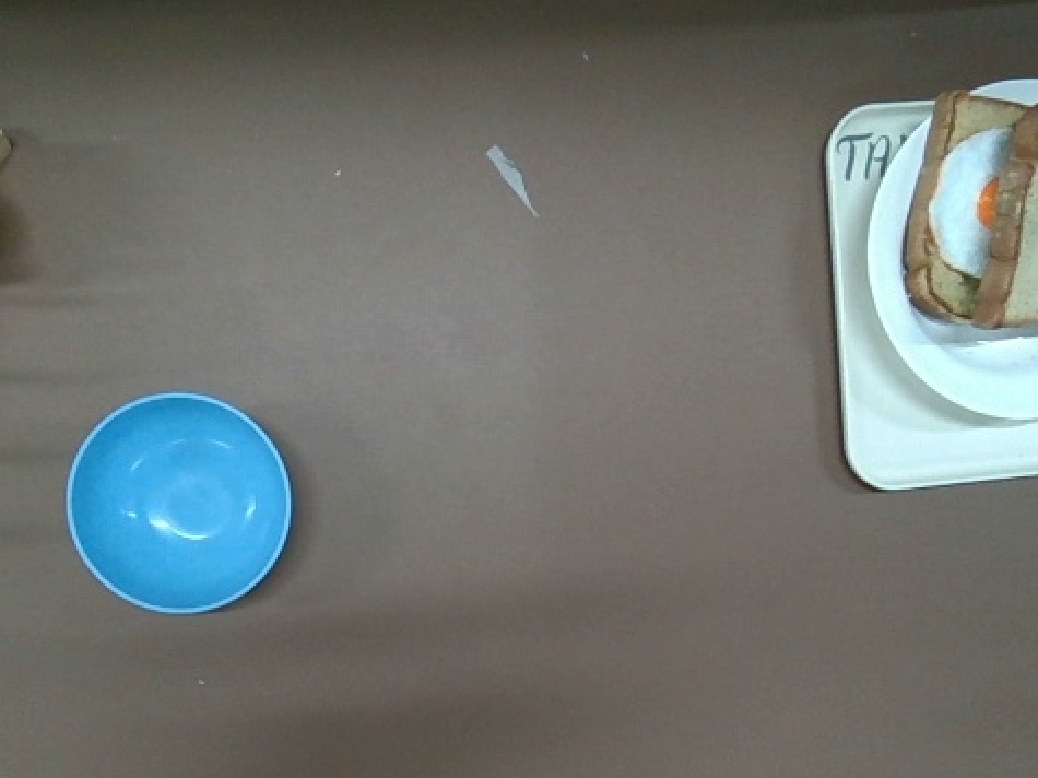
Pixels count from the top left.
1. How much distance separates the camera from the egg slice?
54.1 centimetres
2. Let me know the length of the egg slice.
8.3 centimetres
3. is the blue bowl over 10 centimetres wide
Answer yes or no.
yes
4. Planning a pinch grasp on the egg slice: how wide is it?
3.5 centimetres
